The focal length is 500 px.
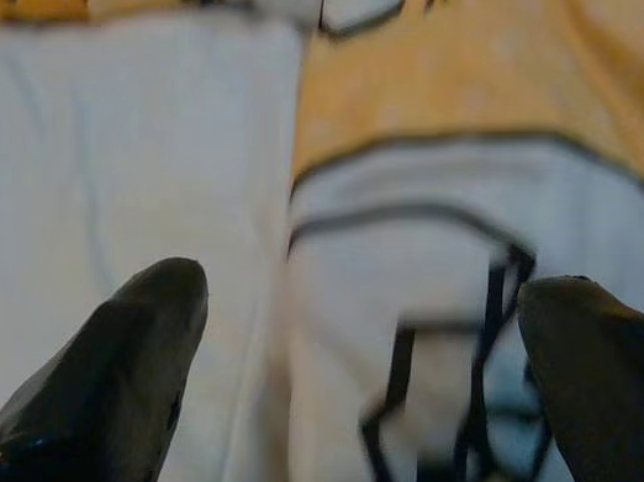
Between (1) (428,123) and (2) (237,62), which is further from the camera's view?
(2) (237,62)

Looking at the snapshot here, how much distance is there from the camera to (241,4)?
10.59 inches

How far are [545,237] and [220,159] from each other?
0.428 ft

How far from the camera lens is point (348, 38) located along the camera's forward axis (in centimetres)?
23.2

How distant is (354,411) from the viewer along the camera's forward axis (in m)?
0.15

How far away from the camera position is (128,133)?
228 mm

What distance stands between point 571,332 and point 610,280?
0.334 feet

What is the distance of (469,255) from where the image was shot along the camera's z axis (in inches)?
6.21

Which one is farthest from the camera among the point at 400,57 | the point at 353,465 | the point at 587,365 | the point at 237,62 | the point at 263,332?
the point at 237,62

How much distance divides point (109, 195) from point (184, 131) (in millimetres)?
44

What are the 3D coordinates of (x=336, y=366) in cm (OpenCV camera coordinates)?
(0.4, 3.8, 15.3)

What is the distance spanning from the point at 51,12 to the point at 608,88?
0.918 feet

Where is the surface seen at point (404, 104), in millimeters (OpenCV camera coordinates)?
(32, -53, 196)

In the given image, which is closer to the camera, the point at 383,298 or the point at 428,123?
the point at 383,298

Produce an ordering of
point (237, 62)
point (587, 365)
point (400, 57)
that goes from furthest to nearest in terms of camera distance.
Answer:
point (237, 62)
point (400, 57)
point (587, 365)

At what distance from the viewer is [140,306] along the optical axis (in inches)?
3.05

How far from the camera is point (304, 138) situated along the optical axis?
210mm

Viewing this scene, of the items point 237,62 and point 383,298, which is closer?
point 383,298

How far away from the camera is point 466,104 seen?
18.6cm

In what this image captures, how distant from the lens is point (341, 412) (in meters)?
0.15

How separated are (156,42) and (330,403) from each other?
0.682 ft

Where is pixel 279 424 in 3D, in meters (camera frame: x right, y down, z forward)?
(-0.013, 0.056, 0.155)

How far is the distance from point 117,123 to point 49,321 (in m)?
0.10
